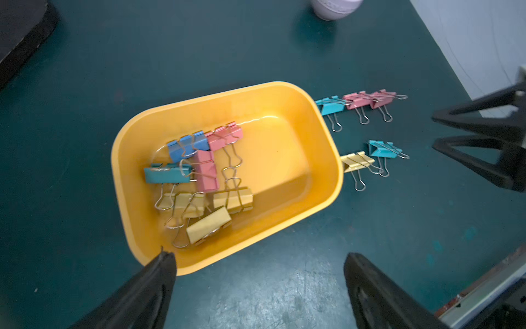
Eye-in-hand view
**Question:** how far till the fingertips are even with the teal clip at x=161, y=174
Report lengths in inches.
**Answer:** 5.0 inches

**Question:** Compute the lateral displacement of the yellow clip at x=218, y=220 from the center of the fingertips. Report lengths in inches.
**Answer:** 2.0 inches left

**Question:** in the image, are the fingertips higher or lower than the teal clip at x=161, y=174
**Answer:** lower

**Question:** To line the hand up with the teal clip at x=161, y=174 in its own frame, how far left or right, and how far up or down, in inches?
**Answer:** 4.7 inches left and 1.1 inches down

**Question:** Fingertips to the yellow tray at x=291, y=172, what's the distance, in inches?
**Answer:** 7.6 inches

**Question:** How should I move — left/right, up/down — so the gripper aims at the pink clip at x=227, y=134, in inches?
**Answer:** 1.8 inches left and 0.1 inches up

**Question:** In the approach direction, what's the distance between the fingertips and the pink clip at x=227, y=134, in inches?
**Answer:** 7.2 inches

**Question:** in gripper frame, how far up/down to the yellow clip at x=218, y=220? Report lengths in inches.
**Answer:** 2.8 inches down

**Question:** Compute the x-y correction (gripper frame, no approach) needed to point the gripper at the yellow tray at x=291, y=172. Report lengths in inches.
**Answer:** 1.8 inches right and 2.1 inches down

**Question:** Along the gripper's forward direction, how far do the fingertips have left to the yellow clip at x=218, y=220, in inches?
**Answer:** 4.0 inches

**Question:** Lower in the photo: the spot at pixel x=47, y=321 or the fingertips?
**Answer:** the spot at pixel x=47, y=321

